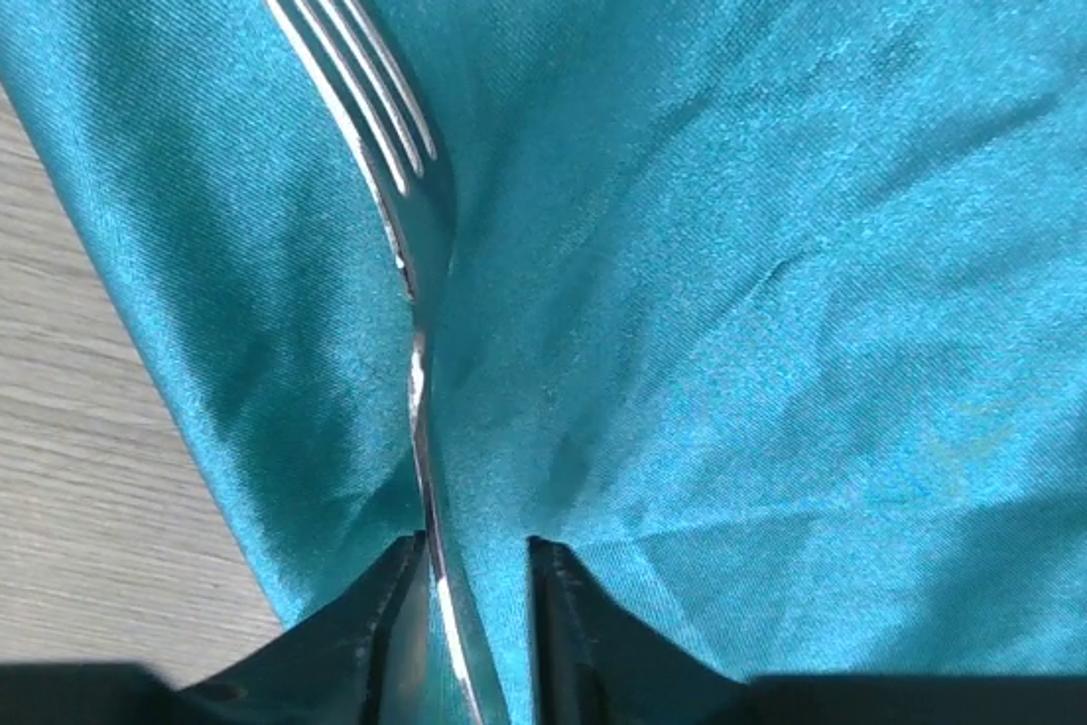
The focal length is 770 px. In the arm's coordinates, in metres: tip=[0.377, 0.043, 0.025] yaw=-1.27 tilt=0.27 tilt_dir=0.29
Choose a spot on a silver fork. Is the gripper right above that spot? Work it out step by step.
Silver fork: pixel (337, 40)
Spot straight below the gripper: (481, 531)
Gap right in the image ≈ -0.019 m
Gap up in the image ≈ 0.088 m
Image right, in the arm's axes = (cos(yaw), sin(yaw)) = (cos(-1.27), sin(-1.27)) = (0.296, -0.955)
Image up, in the arm's axes = (-sin(yaw), cos(yaw)) = (0.955, 0.296)
Move = gap right × image right + gap up × image up = -0.019 × (0.296, -0.955) + 0.088 × (0.955, 0.296) = (0.078, 0.044) m
Goal = tip + move = (0.377, 0.043) + (0.078, 0.044) = (0.455, 0.087) m
Distance to move = √(0.078² + 0.044²) = 0.090 m
Lined up (within 0.02 m)? 0.090 ≥ 0.02, so no
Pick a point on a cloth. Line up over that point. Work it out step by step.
Cloth: pixel (778, 345)
Spot straight below the gripper: (481, 531)
Gap right in the image ≈ 0.052 m
Gap up in the image ≈ 0.040 m
Image right, in the arm's axes = (cos(yaw), sin(yaw)) = (cos(-1.27), sin(-1.27)) = (0.296, -0.955)
Image up, in the arm's axes = (-sin(yaw), cos(yaw)) = (0.955, 0.296)
Move = gap right × image right + gap up × image up = 0.052 × (0.296, -0.955) + 0.040 × (0.955, 0.296) = (0.054, -0.038) m
Goal = tip + move = (0.377, 0.043) + (0.054, -0.038) = (0.431, 0.005) m
Distance to move = √(0.054² + (-0.038)²) = 0.066 m
Lined up before moving (within 0.02 m)? 0.066 ≥ 0.02, so no
